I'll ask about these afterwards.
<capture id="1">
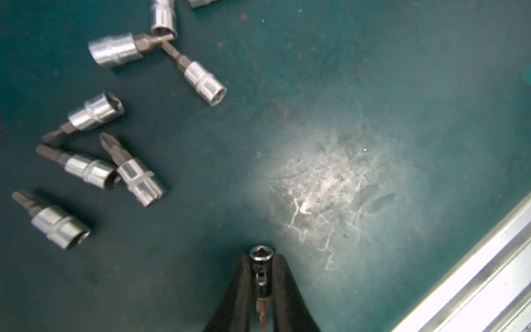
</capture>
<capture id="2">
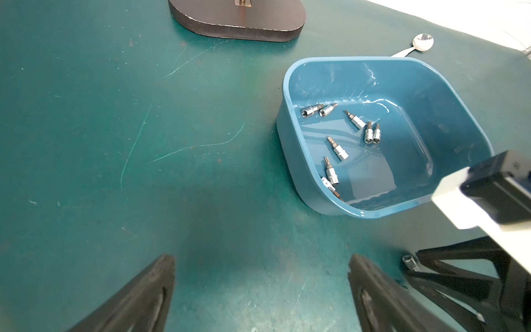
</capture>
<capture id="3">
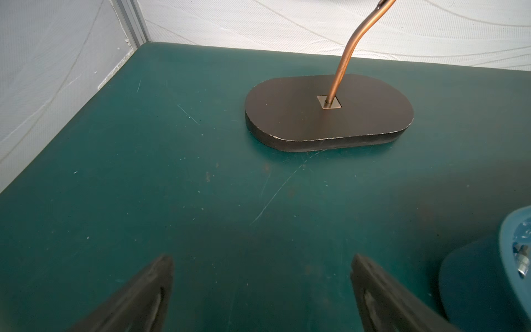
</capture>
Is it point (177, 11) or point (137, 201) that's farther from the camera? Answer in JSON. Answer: {"result": "point (177, 11)"}
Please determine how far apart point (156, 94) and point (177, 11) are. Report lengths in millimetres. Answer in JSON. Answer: {"result_mm": 165}
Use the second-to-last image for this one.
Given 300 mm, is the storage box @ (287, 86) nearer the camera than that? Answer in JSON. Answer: {"result": true}
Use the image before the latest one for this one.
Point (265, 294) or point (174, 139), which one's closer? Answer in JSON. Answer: {"result": "point (265, 294)"}
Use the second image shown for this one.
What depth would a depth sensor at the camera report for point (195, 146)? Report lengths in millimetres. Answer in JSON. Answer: {"result_mm": 204}
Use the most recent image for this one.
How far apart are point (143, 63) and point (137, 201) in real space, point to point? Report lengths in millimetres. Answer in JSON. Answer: {"result_mm": 253}
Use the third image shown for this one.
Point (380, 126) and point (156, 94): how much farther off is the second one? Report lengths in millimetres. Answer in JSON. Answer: {"result_mm": 54}
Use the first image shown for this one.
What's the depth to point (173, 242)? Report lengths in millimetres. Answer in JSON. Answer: {"result_mm": 90}
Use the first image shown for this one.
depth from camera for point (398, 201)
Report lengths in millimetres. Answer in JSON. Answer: {"result_mm": 100}
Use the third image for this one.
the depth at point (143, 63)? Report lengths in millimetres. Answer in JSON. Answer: {"result_mm": 315}
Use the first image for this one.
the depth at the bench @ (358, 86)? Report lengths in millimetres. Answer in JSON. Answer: {"result_mm": 96}
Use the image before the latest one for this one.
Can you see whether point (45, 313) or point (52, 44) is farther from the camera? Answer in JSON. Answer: {"result": "point (52, 44)"}
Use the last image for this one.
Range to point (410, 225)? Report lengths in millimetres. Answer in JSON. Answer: {"result_mm": 168}
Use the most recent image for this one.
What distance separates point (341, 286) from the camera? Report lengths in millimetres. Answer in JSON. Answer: {"result_mm": 140}
